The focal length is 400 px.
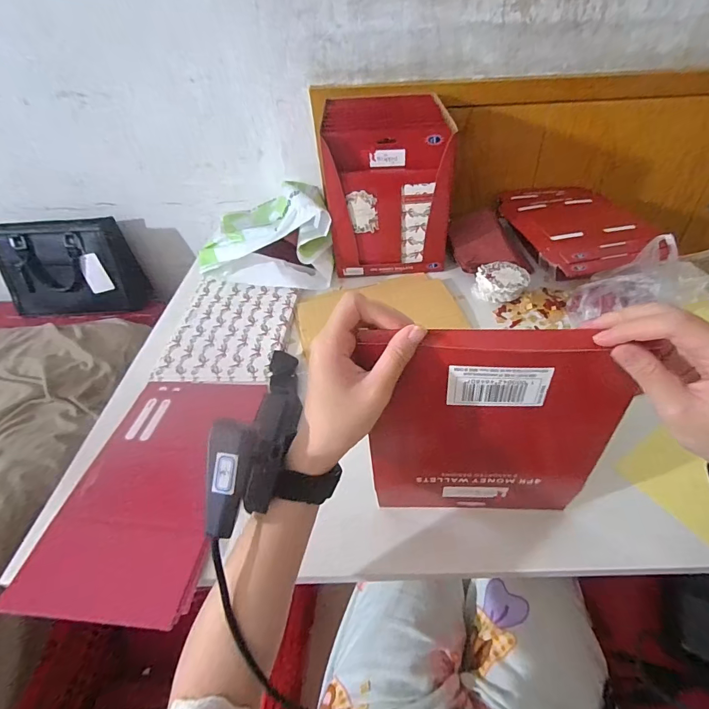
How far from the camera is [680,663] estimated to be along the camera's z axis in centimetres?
45.7

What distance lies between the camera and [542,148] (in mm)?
809

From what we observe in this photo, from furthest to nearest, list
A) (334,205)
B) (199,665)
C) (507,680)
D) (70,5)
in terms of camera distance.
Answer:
1. (70,5)
2. (334,205)
3. (507,680)
4. (199,665)

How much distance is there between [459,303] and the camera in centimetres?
66.7

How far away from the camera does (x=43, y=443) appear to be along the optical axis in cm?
67.2

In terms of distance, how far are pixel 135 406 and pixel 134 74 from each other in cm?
64.5

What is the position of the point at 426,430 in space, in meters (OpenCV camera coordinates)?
(0.070, 0.072, 0.370)

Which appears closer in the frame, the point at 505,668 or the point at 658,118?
the point at 505,668

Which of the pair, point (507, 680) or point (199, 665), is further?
point (507, 680)

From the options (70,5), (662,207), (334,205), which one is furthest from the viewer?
(662,207)

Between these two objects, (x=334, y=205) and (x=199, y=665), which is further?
(x=334, y=205)

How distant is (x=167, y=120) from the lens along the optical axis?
0.830 meters

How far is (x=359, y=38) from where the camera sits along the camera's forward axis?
2.351 feet

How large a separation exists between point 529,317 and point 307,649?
0.758 metres

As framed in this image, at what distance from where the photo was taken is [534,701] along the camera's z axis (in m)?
0.386

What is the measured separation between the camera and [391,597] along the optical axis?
475 mm

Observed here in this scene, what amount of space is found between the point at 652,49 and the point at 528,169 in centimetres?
28.6

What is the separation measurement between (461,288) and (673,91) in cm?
58.3

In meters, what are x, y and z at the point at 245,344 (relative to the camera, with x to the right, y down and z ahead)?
(-0.163, -0.015, 0.625)

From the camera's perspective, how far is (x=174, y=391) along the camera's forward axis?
0.580 m

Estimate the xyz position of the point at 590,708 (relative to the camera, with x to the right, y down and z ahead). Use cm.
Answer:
(23.7, 35.3, 37.3)

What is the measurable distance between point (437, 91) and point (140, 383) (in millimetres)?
711

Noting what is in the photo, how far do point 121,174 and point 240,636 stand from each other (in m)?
0.957
